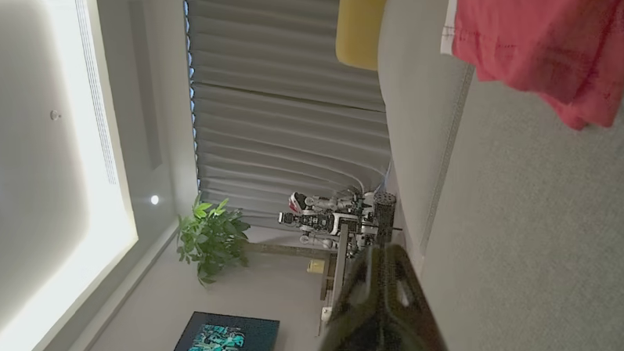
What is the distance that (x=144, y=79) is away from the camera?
3705mm

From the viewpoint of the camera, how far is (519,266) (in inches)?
9.35

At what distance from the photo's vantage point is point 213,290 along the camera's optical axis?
3.461 meters

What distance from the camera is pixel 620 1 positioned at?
12.8 cm

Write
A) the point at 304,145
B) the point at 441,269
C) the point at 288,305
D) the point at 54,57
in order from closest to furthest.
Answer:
the point at 441,269
the point at 54,57
the point at 288,305
the point at 304,145

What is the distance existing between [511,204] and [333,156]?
3677 millimetres

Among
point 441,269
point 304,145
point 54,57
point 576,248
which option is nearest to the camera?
point 576,248

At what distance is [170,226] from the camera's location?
434.8 centimetres

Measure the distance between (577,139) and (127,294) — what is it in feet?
12.333

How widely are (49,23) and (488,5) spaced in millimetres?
3006

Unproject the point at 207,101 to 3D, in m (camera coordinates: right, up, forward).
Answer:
(-0.974, 0.698, 3.907)

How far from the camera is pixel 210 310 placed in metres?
3.256

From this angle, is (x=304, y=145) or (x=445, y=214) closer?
(x=445, y=214)

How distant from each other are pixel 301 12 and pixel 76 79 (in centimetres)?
175.9

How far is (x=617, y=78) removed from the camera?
0.447 ft

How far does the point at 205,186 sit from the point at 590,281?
14.053ft

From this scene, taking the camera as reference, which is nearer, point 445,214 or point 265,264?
point 445,214

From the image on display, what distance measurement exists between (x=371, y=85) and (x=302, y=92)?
2.132 ft

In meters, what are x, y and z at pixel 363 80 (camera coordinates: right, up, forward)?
(0.479, 0.870, 3.553)

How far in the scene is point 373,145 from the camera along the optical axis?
3.790m

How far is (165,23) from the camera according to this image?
11.962 feet

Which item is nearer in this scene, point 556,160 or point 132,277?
point 556,160

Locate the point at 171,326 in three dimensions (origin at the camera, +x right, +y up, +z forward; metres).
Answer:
(-1.064, -1.164, 3.128)
